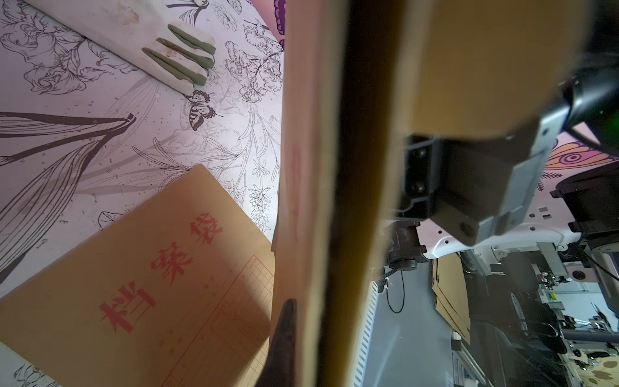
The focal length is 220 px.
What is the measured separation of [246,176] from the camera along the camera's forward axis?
1.285 ft

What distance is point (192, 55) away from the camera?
0.38 metres

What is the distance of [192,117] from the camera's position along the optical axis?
1.181ft

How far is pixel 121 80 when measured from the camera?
30.4 cm

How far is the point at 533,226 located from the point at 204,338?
480mm

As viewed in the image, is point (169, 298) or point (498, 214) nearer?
point (498, 214)

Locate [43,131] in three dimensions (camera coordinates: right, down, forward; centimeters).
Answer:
(-27.6, -5.9, 23.4)

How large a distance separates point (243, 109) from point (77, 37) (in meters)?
0.24

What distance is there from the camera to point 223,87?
424 mm

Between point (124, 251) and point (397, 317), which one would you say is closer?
point (124, 251)

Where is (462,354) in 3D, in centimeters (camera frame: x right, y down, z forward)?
(52.3, 49.6, 69.7)

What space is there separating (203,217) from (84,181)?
0.435 ft

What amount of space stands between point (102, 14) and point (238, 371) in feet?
1.63

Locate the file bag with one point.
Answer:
(301, 168)

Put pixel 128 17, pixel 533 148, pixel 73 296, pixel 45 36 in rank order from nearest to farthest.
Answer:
pixel 533 148 → pixel 73 296 → pixel 45 36 → pixel 128 17

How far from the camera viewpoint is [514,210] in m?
0.10

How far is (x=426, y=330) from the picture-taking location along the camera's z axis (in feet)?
2.06

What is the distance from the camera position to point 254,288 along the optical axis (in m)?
0.33
